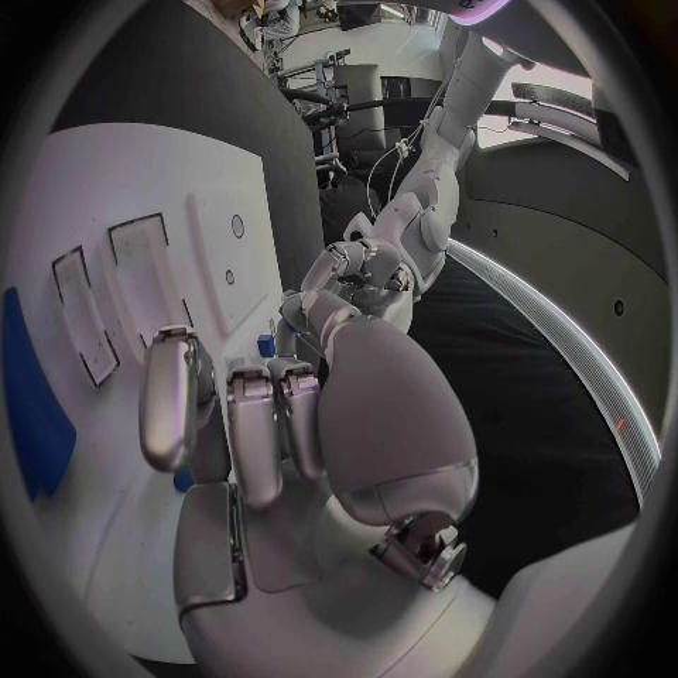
sensor-to-point x=472, y=399 distance ... 0.79 m
sensor-to-point x=253, y=249 distance ... 0.22 m
sensor-to-point x=496, y=256 distance ... 1.40 m
sensor-to-point x=486, y=307 distance ... 1.32 m
